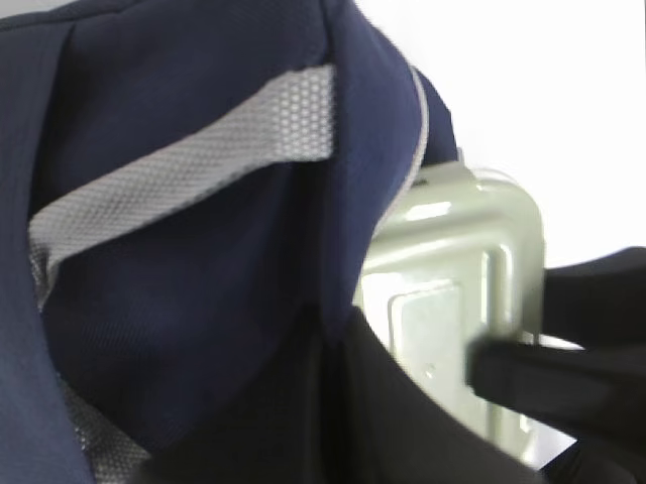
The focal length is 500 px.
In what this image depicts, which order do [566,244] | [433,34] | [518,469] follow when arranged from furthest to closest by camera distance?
[566,244], [433,34], [518,469]

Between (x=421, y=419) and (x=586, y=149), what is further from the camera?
(x=586, y=149)

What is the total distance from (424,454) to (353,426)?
1.3cm

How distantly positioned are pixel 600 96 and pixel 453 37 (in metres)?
0.272

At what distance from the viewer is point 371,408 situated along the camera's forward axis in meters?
0.074

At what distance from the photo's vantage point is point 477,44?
0.494 meters

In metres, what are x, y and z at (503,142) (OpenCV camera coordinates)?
(0.188, -0.086, 0.521)

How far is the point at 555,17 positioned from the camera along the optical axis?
0.566 m

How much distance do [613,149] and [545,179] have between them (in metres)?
0.160

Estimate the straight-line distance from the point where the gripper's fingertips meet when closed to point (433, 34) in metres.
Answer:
0.411

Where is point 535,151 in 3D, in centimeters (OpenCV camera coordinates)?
(23.6, -8.2, 55.5)

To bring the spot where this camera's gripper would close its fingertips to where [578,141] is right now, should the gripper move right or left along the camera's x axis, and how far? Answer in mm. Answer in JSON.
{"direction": "right", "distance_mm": 307}

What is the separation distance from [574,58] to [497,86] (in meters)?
0.153

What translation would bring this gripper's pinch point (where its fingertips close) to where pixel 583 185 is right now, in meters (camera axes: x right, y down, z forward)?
(0.318, -0.081, 0.494)

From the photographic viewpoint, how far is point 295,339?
3.87 inches

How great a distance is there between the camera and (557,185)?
0.582 meters

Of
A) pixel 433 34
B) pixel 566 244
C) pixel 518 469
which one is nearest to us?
pixel 518 469

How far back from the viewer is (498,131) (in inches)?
20.31

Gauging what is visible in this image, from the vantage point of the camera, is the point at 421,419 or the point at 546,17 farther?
the point at 546,17

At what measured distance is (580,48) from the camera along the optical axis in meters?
0.599

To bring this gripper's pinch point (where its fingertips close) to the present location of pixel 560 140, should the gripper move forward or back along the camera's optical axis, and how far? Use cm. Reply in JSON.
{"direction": "forward", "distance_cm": 46.0}

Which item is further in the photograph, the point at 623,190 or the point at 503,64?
the point at 623,190

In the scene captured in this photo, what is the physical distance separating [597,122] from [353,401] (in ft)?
2.179

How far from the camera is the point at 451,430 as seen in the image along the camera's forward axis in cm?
6.9

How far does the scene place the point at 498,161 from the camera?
0.516 metres

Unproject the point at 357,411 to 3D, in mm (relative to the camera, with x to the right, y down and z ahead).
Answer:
(5, 28, 74)
